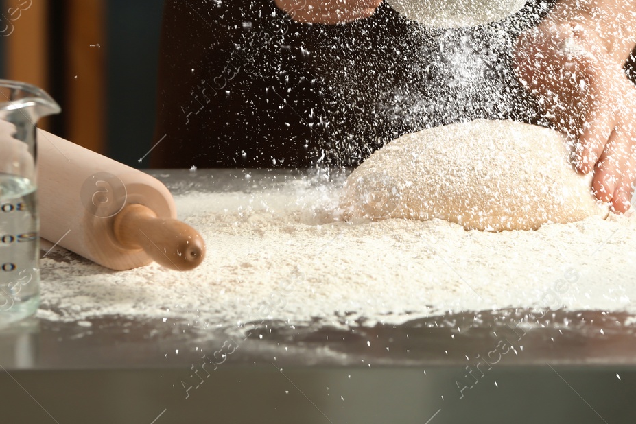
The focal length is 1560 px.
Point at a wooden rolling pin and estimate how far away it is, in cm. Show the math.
Pixel: (109, 210)
Edges: (39, 169), (202, 261)
Size in pixels = √((202 − 39)² + (261 − 169)²) = 187 px
Physical size ≈ 12.4 cm
Distance from the camera = focal length × physical size ÷ size in pixels = 1560 × 12.4 ÷ 187 = 103.4 cm
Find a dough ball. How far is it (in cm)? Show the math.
Pixel: (474, 178)
Edges: (348, 176), (590, 178)
Size in pixels = √((590 − 348)² + (178 − 176)²) = 242 px
Physical size ≈ 17.8 cm
Distance from the camera = focal length × physical size ÷ size in pixels = 1560 × 17.8 ÷ 242 = 114.7 cm
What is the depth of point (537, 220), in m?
1.133
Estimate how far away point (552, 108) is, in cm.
133.9
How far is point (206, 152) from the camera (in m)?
1.569
